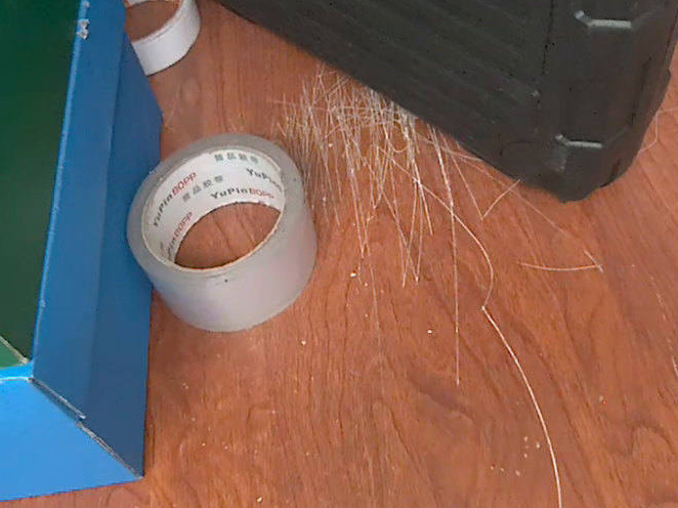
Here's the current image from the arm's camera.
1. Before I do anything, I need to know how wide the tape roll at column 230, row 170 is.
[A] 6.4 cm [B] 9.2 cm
B
